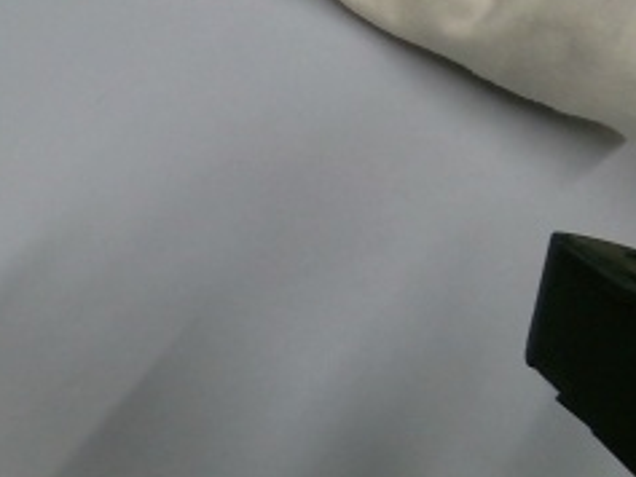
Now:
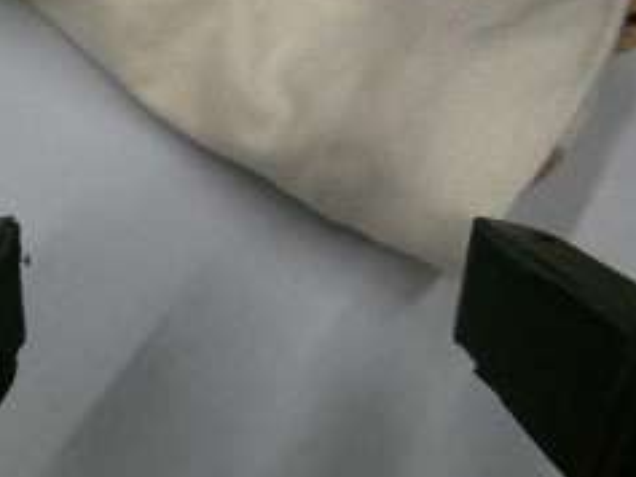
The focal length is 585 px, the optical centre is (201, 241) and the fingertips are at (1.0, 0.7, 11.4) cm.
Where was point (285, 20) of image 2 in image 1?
out of view
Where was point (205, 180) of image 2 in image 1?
[391, 74]
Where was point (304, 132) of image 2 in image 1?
[506, 16]
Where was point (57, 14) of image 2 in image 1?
out of view
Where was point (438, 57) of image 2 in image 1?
out of view
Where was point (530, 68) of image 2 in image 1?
out of view
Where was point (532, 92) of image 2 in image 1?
out of view
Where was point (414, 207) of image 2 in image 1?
[609, 73]
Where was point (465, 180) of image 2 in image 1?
out of view
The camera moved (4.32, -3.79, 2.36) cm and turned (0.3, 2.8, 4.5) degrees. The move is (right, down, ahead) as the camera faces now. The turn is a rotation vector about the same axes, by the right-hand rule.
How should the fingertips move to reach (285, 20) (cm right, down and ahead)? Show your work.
Match in image 1: out of view, so can't triangulate
Depth: about 14.2 cm
Right of the camera = (x - centre x) * depth / focal length = (285 - 201) * 14.2 / 585 = 2.0 cm
Down from the camera = (y - centre y) * depth / focal length = (20 - 241) * 14.2 / 585 = -5.4 cm
Offset = (right, down, depth) - fingertips = (2.0, -5.4, 14.2) - (1.0, 0.7, 11.4) = (1.0, -6.1, 2.8) cm
Would closing now pinch that exact spot? no
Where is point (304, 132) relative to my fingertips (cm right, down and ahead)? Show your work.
Match in image 1: (506, 16)
Lens distortion: small
With the camera's turn undone = (506, 16) rotated by (-0.3, -2.8, -4.5) degrees = (452, 3)
Parallax in x = 452 - 304 = 148 px
Pixels from centre = 452 - 201 = 251 px
Depth = (focal length * move right - pixels from centre * move ahead) / parallax = (585 * 4.32 - 251 * 2.36) / 148 = (2527.2 - 592.36) / 148 = 1934.84 / 148 = 13.1 cm
Right of the camera = (x - centre x) * depth / focal length = (304 - 201) * 13.1 / 585 = 2.3 cm
Down from the camera = (y - centre y) * depth / focal length = (132 - 241) * 13.1 / 585 = -2.4 cm
Offset = (right, down, depth) - fingertips = (2.3, -2.4, 13.1) - (1.0, 0.7, 11.4) = (1.3, -3.1, 1.7) cm
Would closing now pinch that exact spot? no
